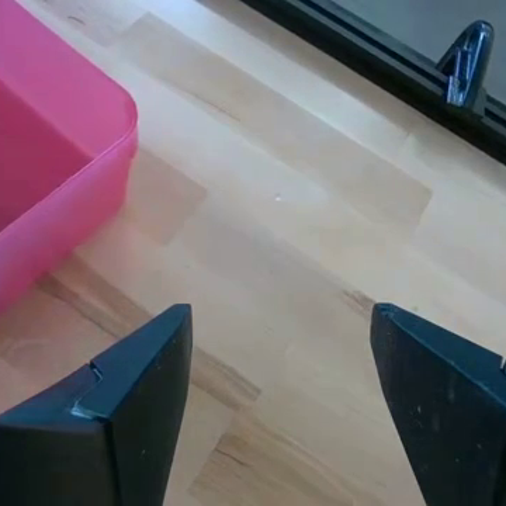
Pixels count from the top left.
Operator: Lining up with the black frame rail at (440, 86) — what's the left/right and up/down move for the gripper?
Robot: right by 11.6 cm; up by 5.2 cm
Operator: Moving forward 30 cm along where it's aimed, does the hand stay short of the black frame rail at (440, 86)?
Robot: nope
